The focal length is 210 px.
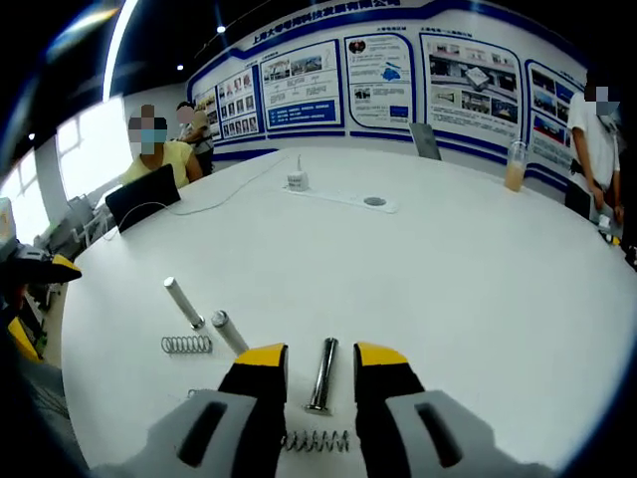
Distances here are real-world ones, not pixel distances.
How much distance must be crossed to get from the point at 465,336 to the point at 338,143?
7.730 feet

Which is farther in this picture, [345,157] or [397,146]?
[397,146]

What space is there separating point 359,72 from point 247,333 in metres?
2.287

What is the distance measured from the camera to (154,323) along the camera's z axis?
6.51 inches

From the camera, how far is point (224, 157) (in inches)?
134.45

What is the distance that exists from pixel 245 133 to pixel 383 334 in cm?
345.5

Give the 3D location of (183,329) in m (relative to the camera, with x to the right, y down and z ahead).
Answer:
(-0.138, 0.083, 0.164)

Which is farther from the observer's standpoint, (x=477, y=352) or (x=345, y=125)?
(x=345, y=125)

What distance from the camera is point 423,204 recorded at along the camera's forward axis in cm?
36.1

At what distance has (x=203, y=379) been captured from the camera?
0.404 feet

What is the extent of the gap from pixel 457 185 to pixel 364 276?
45.0cm

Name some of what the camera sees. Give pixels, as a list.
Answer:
- cup [515,164]

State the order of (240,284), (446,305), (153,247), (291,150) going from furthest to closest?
(291,150) > (153,247) > (240,284) > (446,305)

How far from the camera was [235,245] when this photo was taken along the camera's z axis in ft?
0.929

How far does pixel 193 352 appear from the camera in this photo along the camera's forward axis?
0.144m

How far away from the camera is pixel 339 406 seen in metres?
0.110

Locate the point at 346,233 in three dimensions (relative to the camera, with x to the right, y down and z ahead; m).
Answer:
(0.035, -0.018, 0.290)

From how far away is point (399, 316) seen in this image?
0.560 feet
